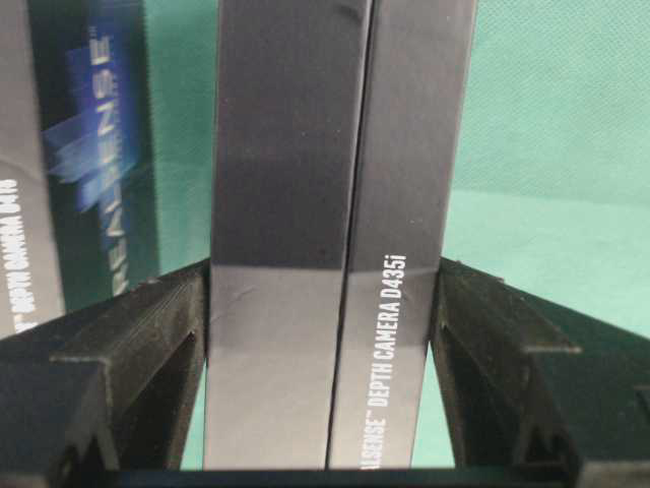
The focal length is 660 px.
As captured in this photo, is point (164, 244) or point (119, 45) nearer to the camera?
point (119, 45)

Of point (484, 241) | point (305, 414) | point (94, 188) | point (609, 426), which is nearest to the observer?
point (609, 426)

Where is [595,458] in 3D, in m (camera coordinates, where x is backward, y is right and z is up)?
(-0.077, 0.032, -0.024)

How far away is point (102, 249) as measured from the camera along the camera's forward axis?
0.652 ft

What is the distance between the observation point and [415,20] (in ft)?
0.404

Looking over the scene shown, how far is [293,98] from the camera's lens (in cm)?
12.9

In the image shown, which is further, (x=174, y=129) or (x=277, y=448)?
(x=174, y=129)

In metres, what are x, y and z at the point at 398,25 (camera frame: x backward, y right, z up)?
(-0.123, 0.014, 0.043)

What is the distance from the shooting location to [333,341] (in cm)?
14.9

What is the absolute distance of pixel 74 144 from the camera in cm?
17.7

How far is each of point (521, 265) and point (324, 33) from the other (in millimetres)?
159

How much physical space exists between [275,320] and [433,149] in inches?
1.99

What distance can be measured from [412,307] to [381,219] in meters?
0.022

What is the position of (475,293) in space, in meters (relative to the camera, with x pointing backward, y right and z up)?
(-0.118, 0.027, -0.007)

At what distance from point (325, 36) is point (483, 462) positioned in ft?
0.272

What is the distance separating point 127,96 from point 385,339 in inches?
4.95

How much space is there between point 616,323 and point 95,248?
0.648 ft

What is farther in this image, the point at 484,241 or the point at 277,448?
the point at 484,241

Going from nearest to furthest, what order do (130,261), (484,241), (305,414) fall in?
(305,414) < (130,261) < (484,241)

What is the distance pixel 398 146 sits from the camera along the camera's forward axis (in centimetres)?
13.4

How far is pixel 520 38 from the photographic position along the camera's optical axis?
0.225 meters

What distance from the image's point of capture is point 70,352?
0.094 m

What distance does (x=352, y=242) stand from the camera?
0.141 m
